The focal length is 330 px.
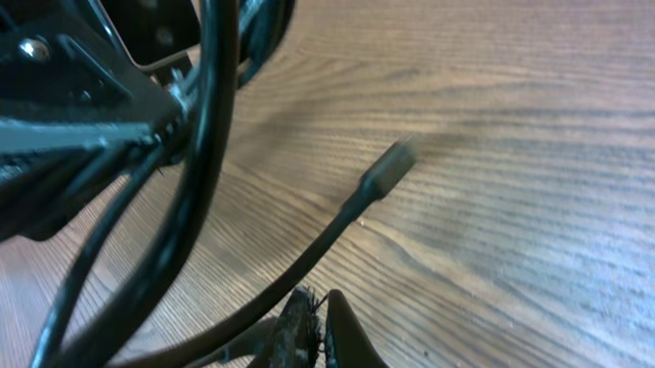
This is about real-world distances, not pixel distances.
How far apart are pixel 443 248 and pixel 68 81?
19.1cm

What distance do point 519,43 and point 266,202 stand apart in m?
0.214

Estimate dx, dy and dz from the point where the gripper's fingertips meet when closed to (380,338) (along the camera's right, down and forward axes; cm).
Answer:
(3.2, 5.6, 9.6)

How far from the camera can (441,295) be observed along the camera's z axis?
0.183 meters

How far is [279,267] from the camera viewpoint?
9.62 inches

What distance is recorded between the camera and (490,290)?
0.565ft

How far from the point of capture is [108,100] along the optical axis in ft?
0.357

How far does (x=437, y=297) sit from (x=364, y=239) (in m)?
0.057

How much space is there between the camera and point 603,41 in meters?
0.189

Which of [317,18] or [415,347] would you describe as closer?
[415,347]

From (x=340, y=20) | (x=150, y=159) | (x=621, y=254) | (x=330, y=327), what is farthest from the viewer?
(x=340, y=20)

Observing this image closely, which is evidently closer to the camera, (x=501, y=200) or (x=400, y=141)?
(x=501, y=200)

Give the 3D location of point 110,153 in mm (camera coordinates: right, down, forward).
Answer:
(-65, -9, 99)

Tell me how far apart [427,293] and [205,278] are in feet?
0.602

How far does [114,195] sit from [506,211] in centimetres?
42.2

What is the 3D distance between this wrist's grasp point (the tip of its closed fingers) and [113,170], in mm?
76

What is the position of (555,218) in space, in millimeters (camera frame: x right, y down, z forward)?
(119, 19, 170)

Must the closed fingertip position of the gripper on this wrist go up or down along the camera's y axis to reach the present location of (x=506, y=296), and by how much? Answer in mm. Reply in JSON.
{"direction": "down", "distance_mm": 24}

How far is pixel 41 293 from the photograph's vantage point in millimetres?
409

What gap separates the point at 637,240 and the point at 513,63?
12.1 centimetres

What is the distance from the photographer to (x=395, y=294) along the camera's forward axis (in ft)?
0.642

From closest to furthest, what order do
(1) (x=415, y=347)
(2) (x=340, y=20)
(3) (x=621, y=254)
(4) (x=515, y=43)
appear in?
(3) (x=621, y=254), (1) (x=415, y=347), (4) (x=515, y=43), (2) (x=340, y=20)

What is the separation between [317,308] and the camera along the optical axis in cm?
21.8

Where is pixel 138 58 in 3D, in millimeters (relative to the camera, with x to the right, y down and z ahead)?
(-95, -63, 168)

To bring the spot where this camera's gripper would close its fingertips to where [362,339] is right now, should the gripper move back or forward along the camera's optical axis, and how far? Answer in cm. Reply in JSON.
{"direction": "back", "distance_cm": 3.1}

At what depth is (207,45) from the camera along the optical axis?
8.1 centimetres

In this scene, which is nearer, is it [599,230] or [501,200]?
[599,230]
